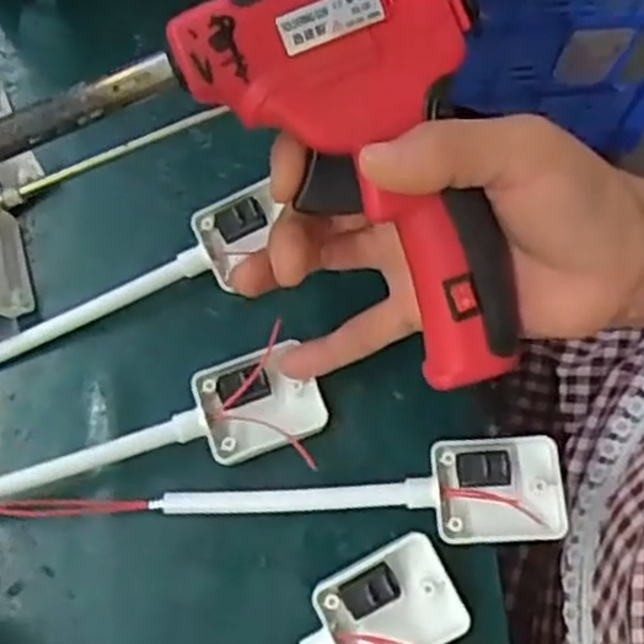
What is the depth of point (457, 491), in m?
0.324
